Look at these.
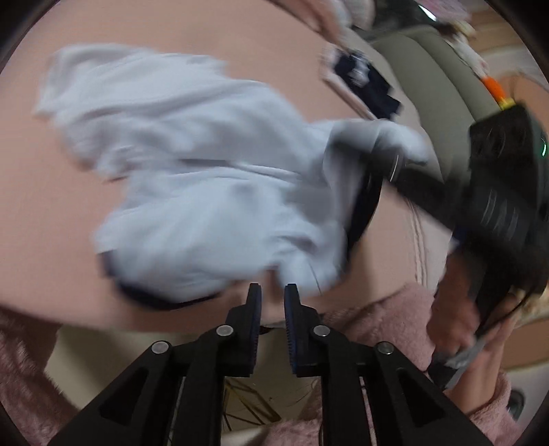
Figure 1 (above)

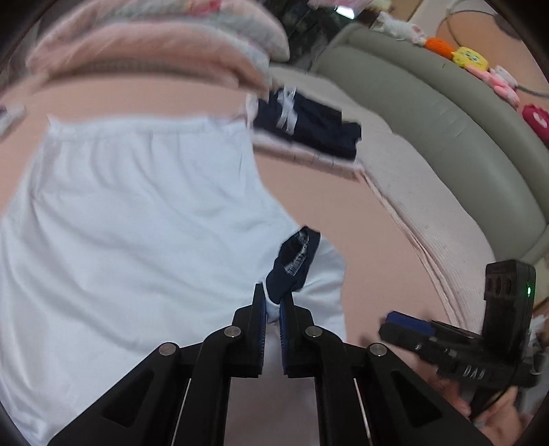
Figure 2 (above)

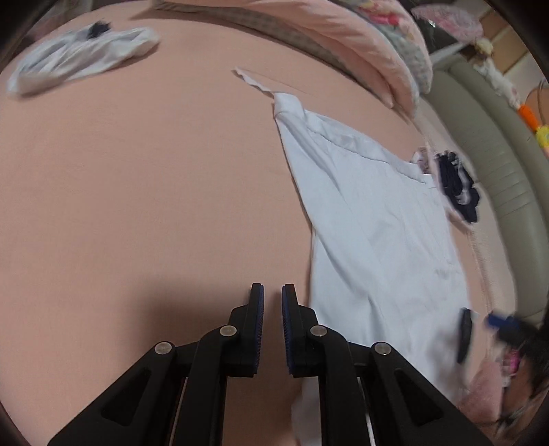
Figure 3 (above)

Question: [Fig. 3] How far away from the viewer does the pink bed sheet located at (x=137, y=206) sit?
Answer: 11.6 cm

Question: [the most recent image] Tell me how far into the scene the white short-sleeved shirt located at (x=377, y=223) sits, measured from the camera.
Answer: 20.0 cm

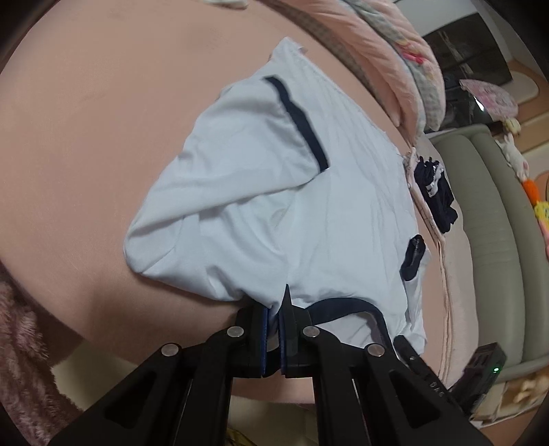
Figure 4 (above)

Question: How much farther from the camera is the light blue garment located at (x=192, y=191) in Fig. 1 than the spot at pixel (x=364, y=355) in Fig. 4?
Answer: 7.5 cm

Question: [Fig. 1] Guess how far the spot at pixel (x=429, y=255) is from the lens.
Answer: 42.3 cm

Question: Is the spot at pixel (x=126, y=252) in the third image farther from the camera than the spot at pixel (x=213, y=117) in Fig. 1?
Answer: Nope

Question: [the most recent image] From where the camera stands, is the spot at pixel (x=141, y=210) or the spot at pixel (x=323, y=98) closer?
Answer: The spot at pixel (x=141, y=210)

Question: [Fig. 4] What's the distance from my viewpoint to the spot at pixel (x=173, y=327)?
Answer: 9.5 cm

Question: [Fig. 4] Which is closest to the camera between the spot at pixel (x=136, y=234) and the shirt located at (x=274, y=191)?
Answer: The spot at pixel (x=136, y=234)

